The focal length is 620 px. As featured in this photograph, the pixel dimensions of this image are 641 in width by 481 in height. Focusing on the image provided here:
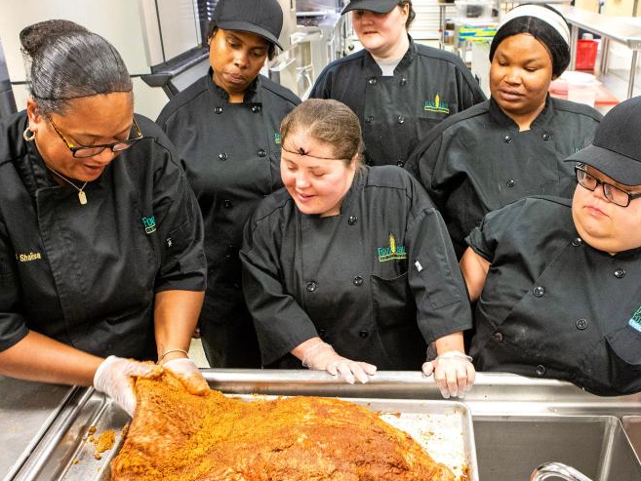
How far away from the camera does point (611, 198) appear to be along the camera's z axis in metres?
1.33

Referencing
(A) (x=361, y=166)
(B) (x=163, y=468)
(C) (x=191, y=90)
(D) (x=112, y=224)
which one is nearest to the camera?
(B) (x=163, y=468)

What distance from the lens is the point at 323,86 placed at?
2.78 meters

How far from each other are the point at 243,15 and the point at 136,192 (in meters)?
0.87

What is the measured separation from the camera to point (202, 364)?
3273 millimetres

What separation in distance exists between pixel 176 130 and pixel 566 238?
136 cm

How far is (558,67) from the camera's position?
79.4 inches

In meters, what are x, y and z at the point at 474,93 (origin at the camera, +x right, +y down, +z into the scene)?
(0.64, -0.61, 2.61)

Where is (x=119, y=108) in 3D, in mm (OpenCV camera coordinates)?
(-387, -253, 1222)

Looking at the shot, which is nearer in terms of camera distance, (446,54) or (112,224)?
(112,224)

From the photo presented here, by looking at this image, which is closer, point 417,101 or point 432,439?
point 432,439

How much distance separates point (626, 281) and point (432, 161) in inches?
35.7

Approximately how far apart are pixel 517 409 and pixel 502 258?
0.40m

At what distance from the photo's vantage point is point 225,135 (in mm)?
2188

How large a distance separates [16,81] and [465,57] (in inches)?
163

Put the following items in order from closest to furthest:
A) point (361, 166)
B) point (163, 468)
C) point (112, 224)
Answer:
point (163, 468)
point (112, 224)
point (361, 166)

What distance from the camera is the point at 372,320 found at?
5.84 ft

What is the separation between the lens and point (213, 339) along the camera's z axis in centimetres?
241

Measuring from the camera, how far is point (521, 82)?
77.2 inches

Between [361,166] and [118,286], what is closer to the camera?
[118,286]

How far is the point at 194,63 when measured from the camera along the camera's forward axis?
307 centimetres

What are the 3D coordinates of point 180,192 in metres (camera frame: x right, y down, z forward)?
(-0.35, -0.12, 1.59)

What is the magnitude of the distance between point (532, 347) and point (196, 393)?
0.79 metres
